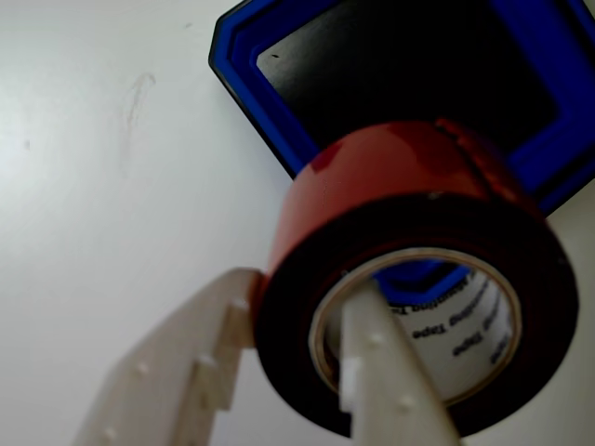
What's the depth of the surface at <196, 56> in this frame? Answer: Approx. 189 millimeters.
